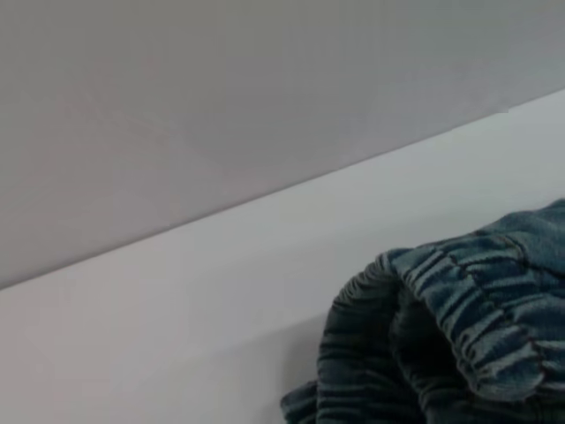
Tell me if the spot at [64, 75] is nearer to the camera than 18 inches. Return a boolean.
True
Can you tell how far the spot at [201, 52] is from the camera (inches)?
9.5
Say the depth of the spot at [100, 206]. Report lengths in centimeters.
28.9
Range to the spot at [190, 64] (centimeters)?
24.5
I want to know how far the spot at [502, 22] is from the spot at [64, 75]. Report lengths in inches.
8.6
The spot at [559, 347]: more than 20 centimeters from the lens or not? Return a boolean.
False
